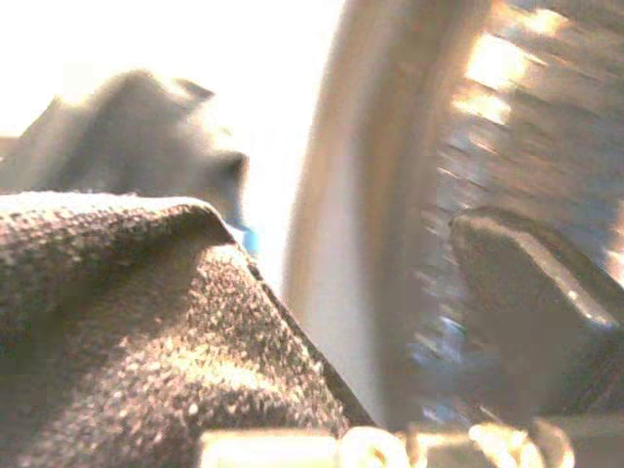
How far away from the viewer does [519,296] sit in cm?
7.9

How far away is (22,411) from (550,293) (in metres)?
0.090

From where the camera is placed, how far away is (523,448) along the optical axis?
6.3 centimetres

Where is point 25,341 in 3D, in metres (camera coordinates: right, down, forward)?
(-0.045, 0.018, 0.063)

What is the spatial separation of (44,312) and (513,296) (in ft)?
0.283

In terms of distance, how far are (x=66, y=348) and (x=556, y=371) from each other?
85mm

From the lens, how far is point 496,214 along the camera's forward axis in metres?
0.093

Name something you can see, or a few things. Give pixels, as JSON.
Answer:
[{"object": "dark garment", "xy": [126, 321]}]

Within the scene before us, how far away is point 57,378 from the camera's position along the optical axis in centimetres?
6.3

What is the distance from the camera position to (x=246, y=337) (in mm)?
75

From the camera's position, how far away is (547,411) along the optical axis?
0.240 feet

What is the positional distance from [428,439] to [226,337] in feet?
0.125

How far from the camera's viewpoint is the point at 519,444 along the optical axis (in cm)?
6.3

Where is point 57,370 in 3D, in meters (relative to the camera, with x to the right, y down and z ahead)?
(-0.041, 0.023, 0.063)

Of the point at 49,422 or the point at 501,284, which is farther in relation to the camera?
the point at 501,284

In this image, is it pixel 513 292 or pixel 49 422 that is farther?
pixel 513 292

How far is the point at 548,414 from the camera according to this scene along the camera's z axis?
0.233 feet
